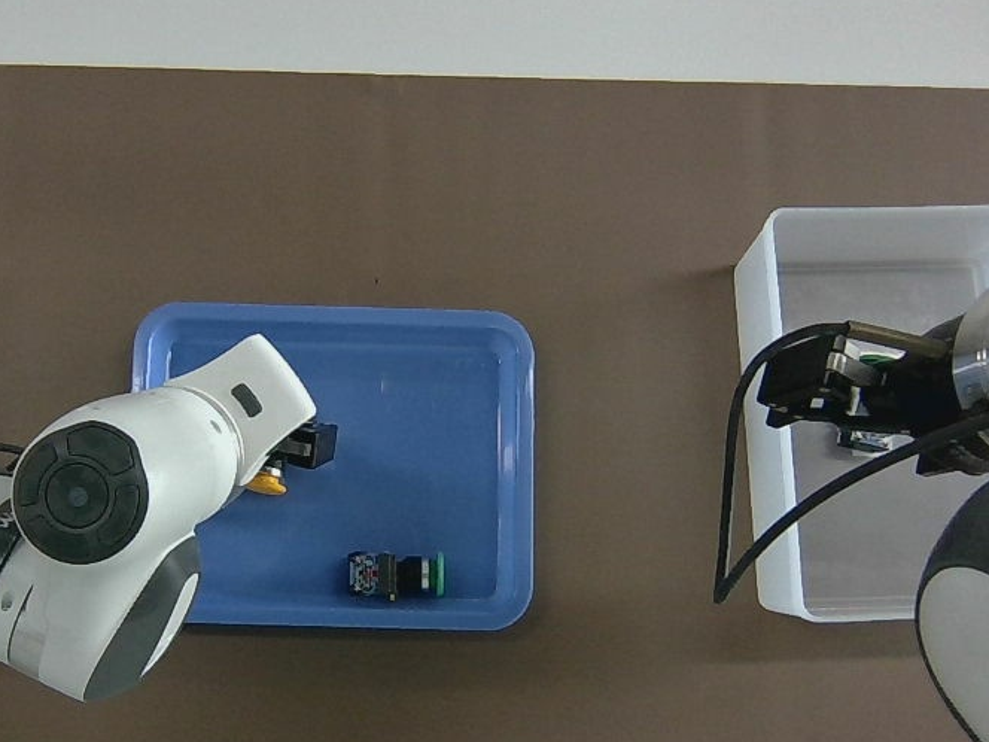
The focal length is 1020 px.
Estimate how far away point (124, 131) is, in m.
0.925
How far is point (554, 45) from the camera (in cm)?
93.9
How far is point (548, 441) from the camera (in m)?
0.885
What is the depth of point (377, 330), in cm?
88.2
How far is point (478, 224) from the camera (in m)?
0.916
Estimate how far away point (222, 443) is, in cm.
61.5
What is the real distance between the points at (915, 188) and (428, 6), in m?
0.474
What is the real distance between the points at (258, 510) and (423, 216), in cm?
30.3
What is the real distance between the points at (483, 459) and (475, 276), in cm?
16.3
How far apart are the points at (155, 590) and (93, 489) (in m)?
0.080
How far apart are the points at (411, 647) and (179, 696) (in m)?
0.199
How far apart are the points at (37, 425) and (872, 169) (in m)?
0.780
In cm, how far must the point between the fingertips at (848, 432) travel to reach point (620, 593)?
29.8
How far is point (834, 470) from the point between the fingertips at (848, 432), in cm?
30.1
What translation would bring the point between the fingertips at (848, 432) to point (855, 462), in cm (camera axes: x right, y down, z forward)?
13.6, 1.6, 27.7
